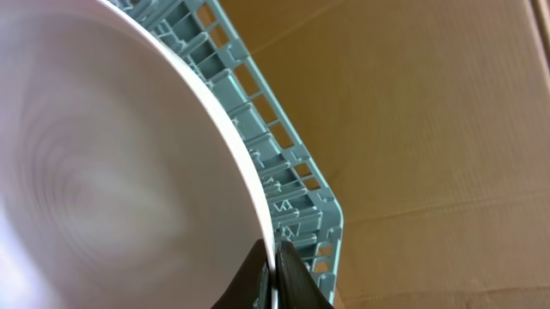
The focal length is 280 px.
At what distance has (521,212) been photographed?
416mm

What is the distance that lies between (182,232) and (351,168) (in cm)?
43.9

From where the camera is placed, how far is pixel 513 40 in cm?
34.9

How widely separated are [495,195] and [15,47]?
21.54 inches

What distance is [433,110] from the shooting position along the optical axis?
41.4 cm

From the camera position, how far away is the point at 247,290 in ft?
0.201

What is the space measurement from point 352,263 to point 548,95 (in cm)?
41.6

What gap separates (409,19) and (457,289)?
1.550 ft

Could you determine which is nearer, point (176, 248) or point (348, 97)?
point (176, 248)

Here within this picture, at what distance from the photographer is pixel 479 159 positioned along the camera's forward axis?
412mm

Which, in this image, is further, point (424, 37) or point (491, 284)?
point (491, 284)

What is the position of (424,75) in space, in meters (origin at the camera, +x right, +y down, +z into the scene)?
(0.220, -0.114, 0.403)

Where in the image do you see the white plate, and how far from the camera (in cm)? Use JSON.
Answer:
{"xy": [112, 172], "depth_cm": 9.8}

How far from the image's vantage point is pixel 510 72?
36.2 centimetres

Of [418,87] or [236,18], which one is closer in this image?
[418,87]

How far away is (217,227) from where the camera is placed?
89 mm

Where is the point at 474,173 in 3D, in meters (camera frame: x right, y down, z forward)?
(0.309, 0.031, 0.422)

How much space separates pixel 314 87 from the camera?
18.66 inches
